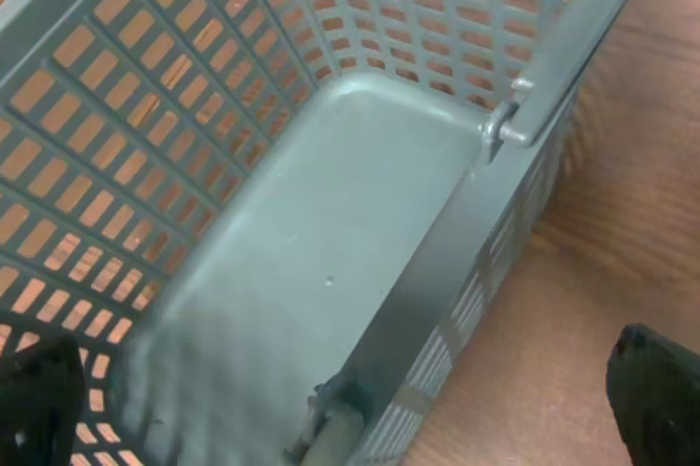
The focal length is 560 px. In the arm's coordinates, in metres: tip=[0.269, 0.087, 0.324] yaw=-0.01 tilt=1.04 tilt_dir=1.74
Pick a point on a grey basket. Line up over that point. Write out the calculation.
Grey basket: pixel (92, 190)
Going straight down, the gripper lands at: (405, 406)
Gap right in the image ≈ -0.232 m
Gap up in the image ≈ 0.159 m
Image right, in the arm's axes = (cos(yaw), sin(yaw)) = (cos(-0.01), sin(-0.01)) = (1.000, -0.010)
Image up, in the arm's axes = (-sin(yaw), cos(yaw)) = (0.010, 1.000)
Move = gap right × image right + gap up × image up = -0.232 × (1.000, -0.010) + 0.159 × (0.010, 1.000) = (-0.230, 0.161) m
Goal = tip + move = (0.269, 0.087) + (-0.230, 0.161) = (0.039, 0.248) m
Length of the move = √((-0.230)² + 0.161²) = 0.281 m
Lined up already (within 0.02 m)? 0.281 ≥ 0.02, so no
